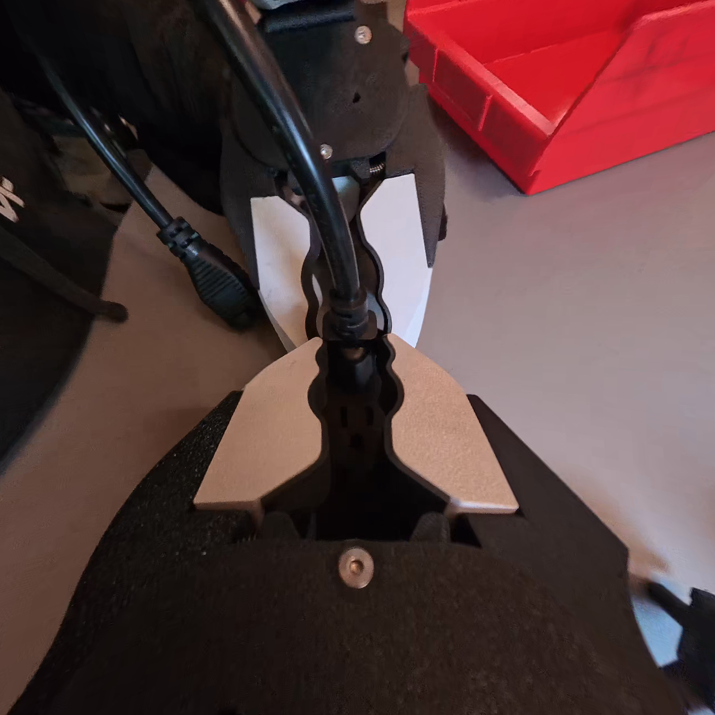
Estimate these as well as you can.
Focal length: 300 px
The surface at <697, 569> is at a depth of 0.137 m.
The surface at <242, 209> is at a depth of 0.137 m.
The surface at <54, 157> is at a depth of 1.420 m.
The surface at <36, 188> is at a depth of 0.197 m.
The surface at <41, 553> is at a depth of 0.150 m.
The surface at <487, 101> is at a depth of 0.215 m.
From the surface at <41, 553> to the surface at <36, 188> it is 0.220 m.
